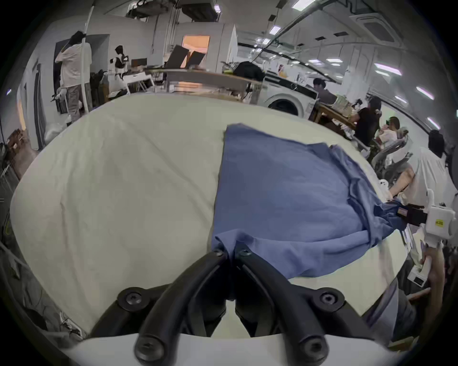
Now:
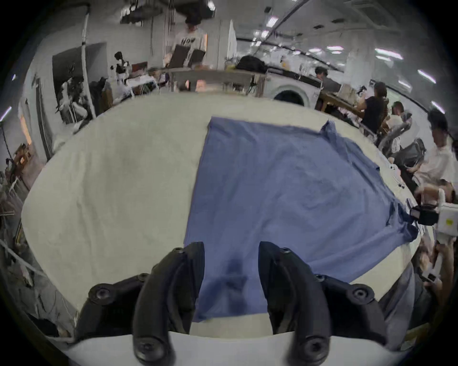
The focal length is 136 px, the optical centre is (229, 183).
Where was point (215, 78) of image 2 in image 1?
[212, 82]
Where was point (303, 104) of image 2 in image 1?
[297, 114]
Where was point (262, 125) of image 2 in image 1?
[254, 135]
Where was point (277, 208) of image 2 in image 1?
[263, 226]
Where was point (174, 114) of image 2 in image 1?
[165, 116]
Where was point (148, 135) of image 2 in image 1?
[135, 138]
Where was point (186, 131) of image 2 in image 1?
[175, 135]
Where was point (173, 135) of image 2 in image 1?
[161, 139]
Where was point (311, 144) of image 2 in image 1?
[302, 157]
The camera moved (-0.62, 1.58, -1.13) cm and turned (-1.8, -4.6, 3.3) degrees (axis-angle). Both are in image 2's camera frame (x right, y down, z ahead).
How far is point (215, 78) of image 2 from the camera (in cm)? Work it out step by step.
Match in image 1: (212, 82)
Lens distortion: too large to triangulate
Estimated depth ≈ 92.7 cm
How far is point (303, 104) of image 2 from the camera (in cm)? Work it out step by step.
Match in image 1: (297, 114)
Lens distortion: too large to triangulate
Estimated depth ≈ 111.3 cm
